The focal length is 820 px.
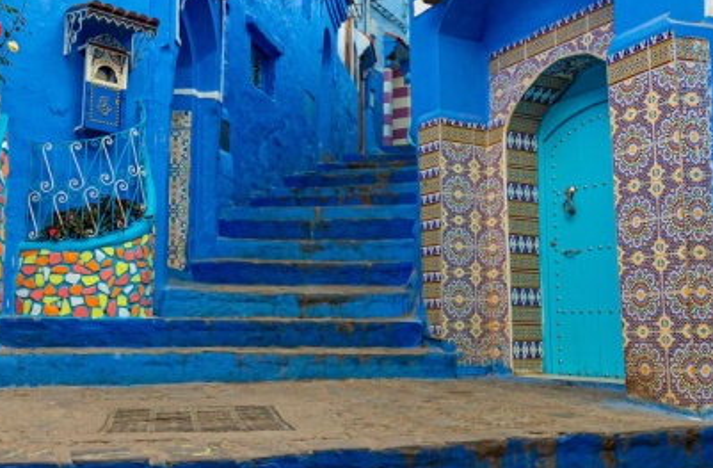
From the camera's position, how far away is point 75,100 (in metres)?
6.31

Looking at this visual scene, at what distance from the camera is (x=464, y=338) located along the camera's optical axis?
594 centimetres

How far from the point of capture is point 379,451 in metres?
2.86

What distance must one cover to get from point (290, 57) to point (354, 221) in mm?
4540

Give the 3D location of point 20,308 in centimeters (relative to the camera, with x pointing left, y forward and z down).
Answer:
(231, 584, 50)

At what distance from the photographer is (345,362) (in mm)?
5281

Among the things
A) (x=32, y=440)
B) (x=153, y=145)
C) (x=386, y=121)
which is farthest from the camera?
(x=386, y=121)

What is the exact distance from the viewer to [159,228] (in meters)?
6.38

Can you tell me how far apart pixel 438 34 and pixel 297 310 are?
2.35m

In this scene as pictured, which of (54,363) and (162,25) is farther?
(162,25)

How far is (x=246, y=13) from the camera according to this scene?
965 cm

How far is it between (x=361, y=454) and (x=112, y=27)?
4630 millimetres

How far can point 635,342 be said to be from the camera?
4.42m

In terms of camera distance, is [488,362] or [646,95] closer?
[646,95]

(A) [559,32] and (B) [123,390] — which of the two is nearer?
(B) [123,390]

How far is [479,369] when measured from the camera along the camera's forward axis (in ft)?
19.0

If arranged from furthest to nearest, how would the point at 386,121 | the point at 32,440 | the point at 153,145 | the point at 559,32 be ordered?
the point at 386,121 → the point at 153,145 → the point at 559,32 → the point at 32,440

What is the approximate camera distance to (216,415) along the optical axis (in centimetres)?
367

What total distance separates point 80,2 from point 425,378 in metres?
3.85

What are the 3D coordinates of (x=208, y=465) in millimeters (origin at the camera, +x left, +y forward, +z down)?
(464, 2682, 731)

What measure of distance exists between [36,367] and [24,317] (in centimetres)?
65

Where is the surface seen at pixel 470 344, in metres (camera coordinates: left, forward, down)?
(-0.83, 5.93, 0.79)

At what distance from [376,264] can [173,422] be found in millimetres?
3453
